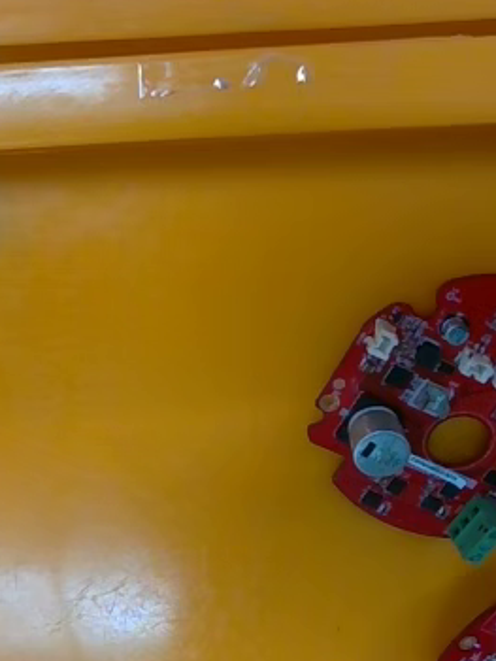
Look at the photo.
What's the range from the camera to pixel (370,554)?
I'd say 25.1 cm.

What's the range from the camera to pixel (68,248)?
I'd say 21.0 cm.

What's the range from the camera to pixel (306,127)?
I'd say 14.6 cm.

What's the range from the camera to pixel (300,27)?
I'd say 14.1 cm.

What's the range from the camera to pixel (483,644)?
I'd say 24.7 cm.

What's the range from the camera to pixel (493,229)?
I'd say 22.1 cm.

